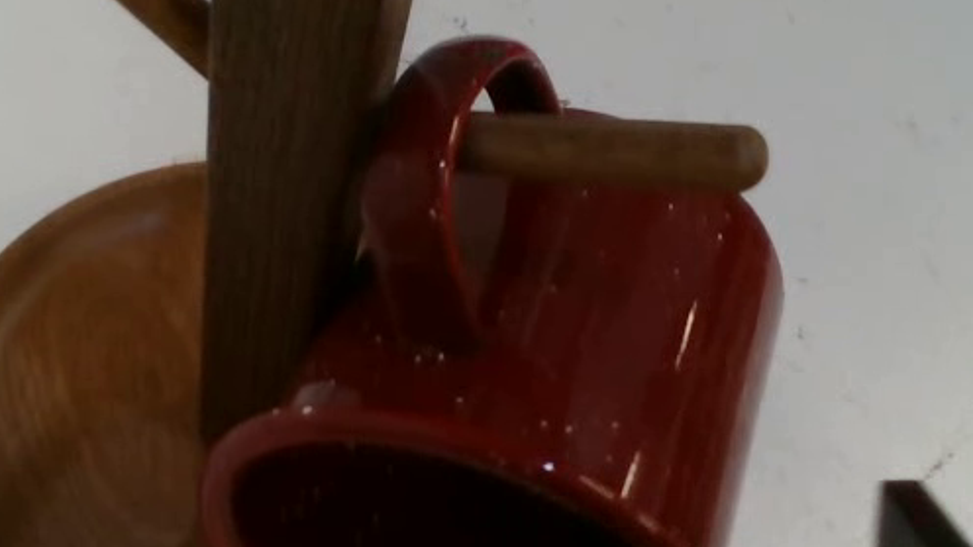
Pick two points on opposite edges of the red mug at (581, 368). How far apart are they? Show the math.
True span ≈ 8.3 cm
Edges: (318, 336), (760, 391)
Span in the image = √((760 − 318)² + (391 − 336)²) = 445 px
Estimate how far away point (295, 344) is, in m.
0.240
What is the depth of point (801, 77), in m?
0.427
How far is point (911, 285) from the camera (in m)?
0.389
